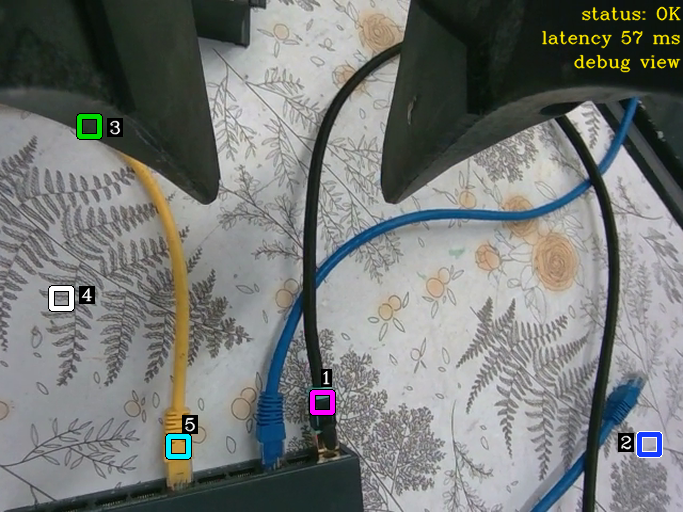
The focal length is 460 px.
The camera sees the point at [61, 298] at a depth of 201 millimeters.
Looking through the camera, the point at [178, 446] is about 201 millimeters away.
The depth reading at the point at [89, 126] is 81 millimeters.
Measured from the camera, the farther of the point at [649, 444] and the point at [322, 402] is the point at [649, 444].
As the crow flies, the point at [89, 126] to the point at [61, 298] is 152 millimeters.
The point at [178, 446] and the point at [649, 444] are 328 millimeters apart.
